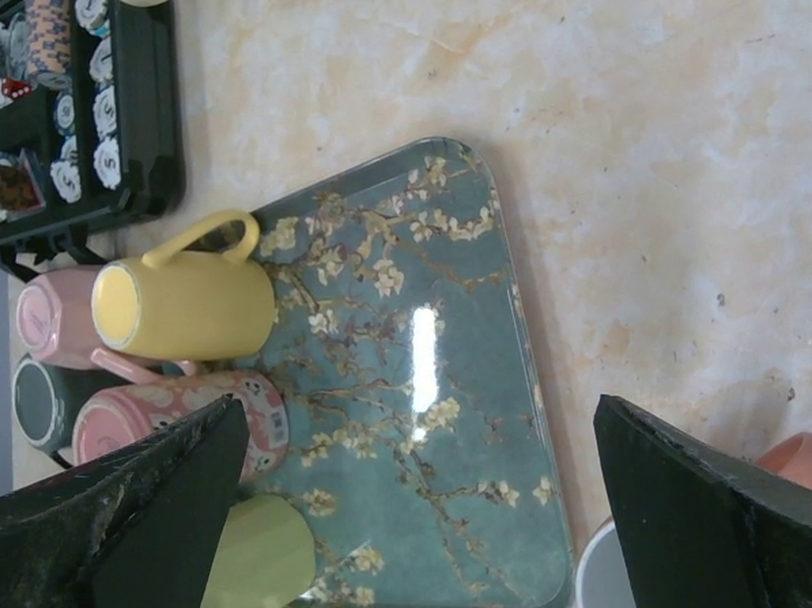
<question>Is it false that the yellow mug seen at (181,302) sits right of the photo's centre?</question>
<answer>yes</answer>
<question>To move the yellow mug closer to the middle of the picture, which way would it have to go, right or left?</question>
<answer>right</answer>
